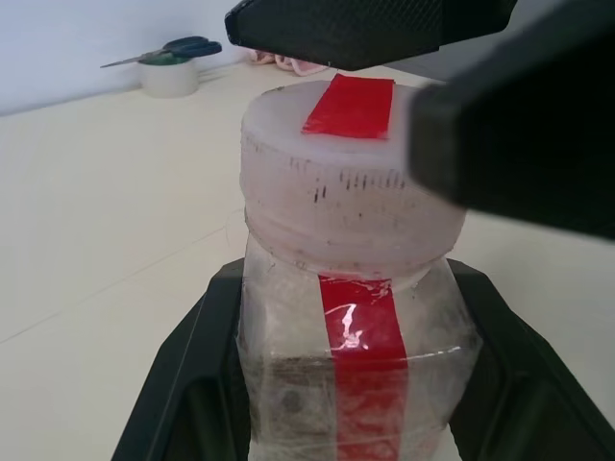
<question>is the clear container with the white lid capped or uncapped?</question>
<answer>capped</answer>
<question>Determine whether pixel (2, 333) is positioned farther from the camera than pixel (317, 116).</question>
<answer>yes</answer>
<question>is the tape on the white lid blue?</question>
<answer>no, it's red</answer>
<question>Depth-wise, the upright bottle near (357, 374) or pixel (82, 297): which comes first?</question>
<answer>upright bottle near (357, 374)</answer>
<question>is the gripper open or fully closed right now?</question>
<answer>open</answer>
